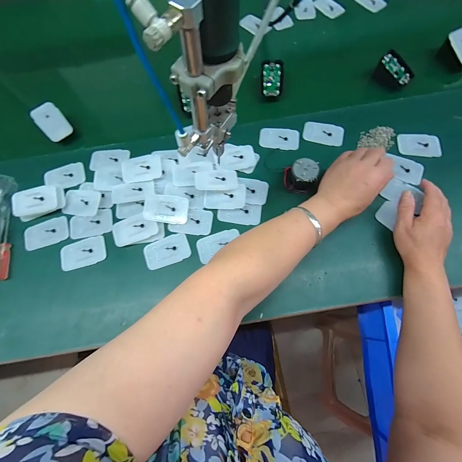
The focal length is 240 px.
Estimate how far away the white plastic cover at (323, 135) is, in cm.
44.5
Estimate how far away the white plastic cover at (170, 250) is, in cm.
38.3
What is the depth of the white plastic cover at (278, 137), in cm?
44.6
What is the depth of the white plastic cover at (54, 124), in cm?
45.0
